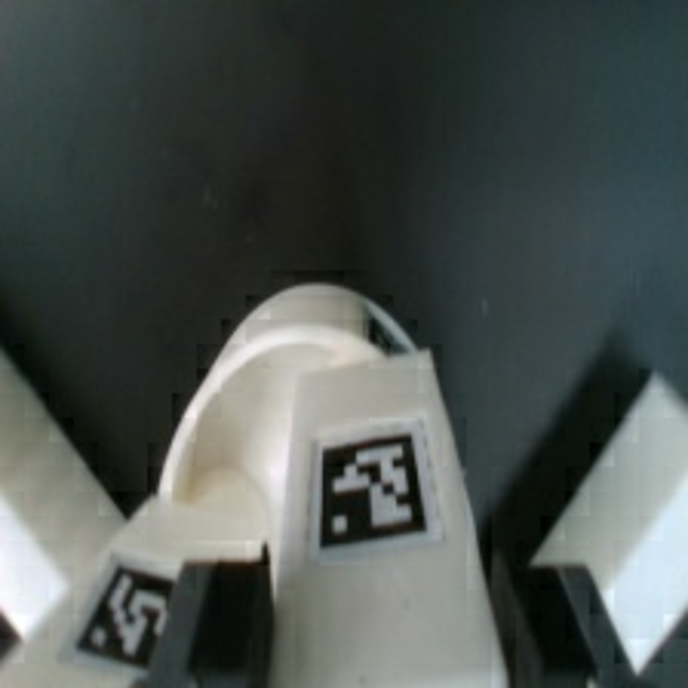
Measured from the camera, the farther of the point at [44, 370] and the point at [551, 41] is the point at [44, 370].
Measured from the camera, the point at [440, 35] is 15.1 centimeters away.
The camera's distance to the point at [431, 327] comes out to 16.6 centimeters.
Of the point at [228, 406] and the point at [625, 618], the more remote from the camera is the point at [228, 406].
